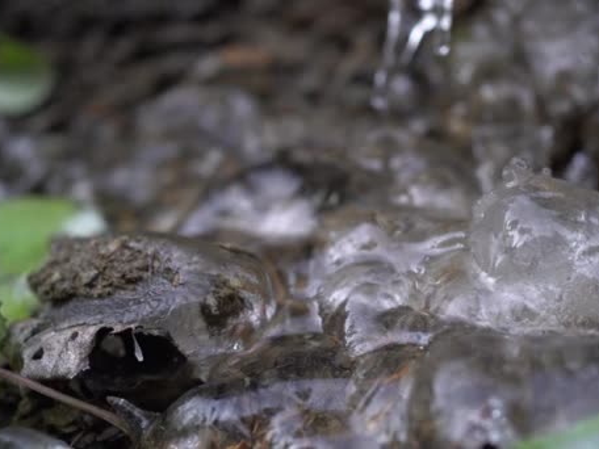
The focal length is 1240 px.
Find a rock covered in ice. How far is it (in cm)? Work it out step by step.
Location: (142, 311)
Edge pixels: (21, 330), (273, 290)
Size in pixels = √((273 - 21)² + (330 - 290)²) = 255 px
True size ≈ 6.9 cm
Depth = focal length × true size / size in pixels = 1240 × 6.9 / 255 = 33.6 cm
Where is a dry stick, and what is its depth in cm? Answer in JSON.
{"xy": [51, 394], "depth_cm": 32.0}
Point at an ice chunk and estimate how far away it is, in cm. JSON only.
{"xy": [577, 268], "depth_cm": 31.6}
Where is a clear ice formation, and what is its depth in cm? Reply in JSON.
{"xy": [503, 269], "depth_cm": 32.4}
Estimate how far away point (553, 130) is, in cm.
48.9
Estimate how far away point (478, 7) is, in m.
0.526
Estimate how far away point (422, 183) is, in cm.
41.7
